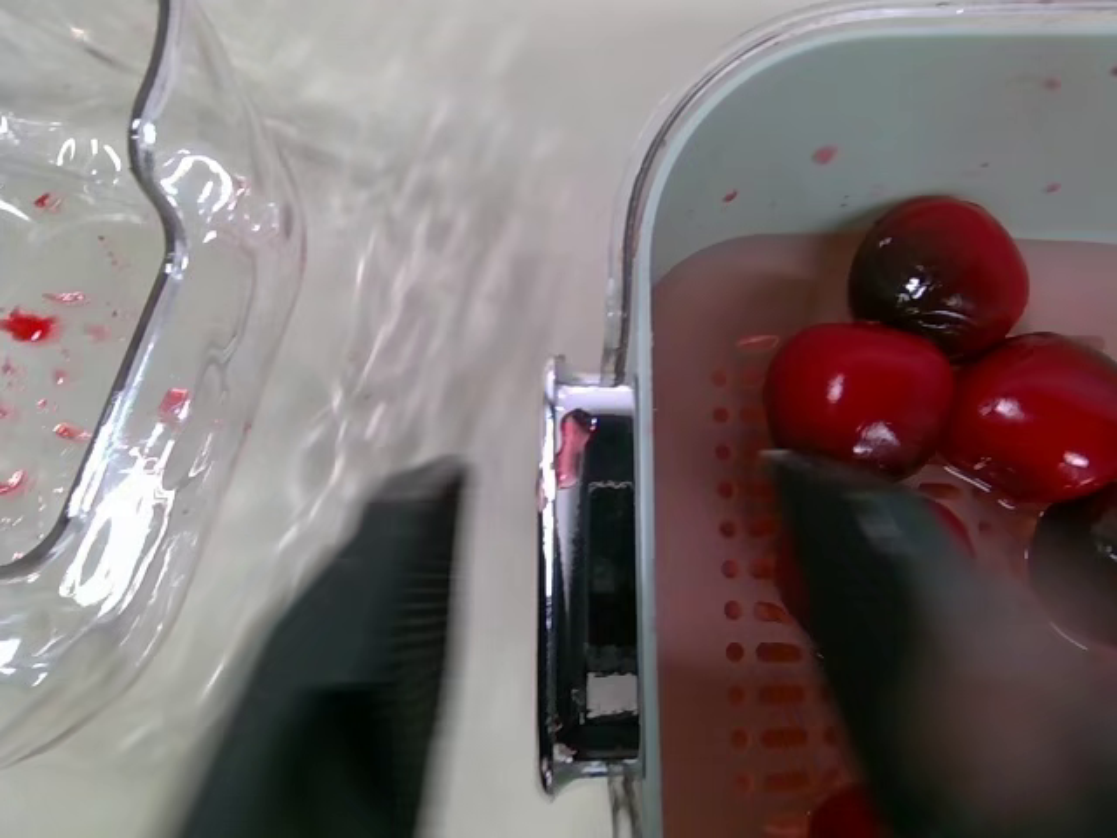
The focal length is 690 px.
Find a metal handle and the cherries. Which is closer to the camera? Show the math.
Metal handle: pixel (585, 611), depth ≈ 8.1 cm
Cherries: pixel (873, 393), depth ≈ 11.5 cm
Depths: 8.1 < 11.5
Closer to the camera: metal handle
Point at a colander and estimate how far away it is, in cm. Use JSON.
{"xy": [735, 594], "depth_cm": 12.5}
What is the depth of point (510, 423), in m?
0.156
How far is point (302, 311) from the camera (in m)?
0.154
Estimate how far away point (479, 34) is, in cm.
17.4
